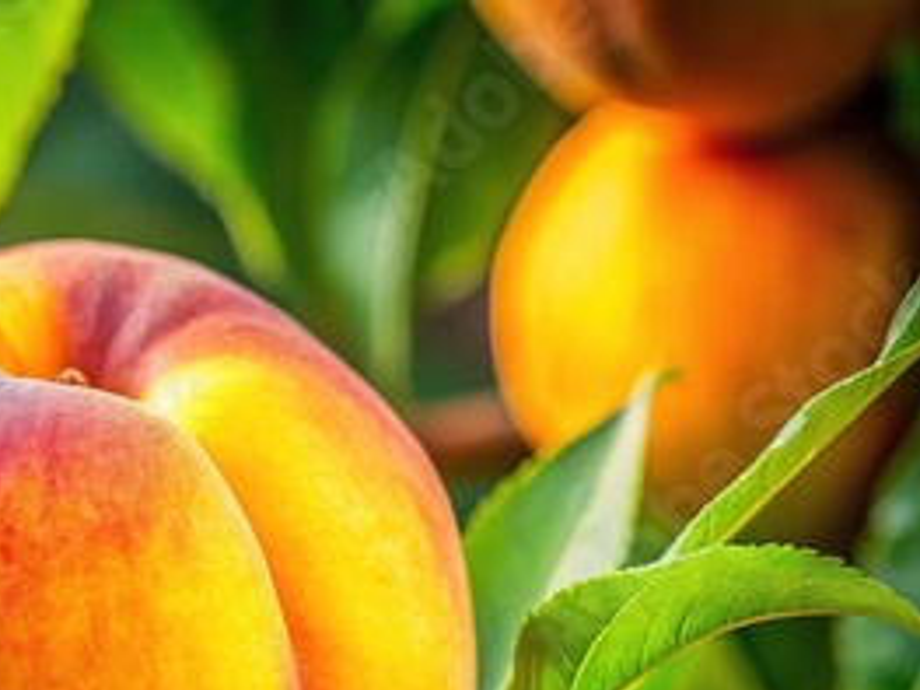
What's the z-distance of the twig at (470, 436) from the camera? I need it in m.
0.472 m

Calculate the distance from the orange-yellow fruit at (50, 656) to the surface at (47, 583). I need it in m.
0.006 m

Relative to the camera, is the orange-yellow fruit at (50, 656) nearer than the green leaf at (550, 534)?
Yes

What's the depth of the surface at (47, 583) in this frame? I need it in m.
0.292 m

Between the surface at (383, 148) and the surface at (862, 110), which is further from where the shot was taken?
The surface at (383, 148)

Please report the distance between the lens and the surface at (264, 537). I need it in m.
0.302 m

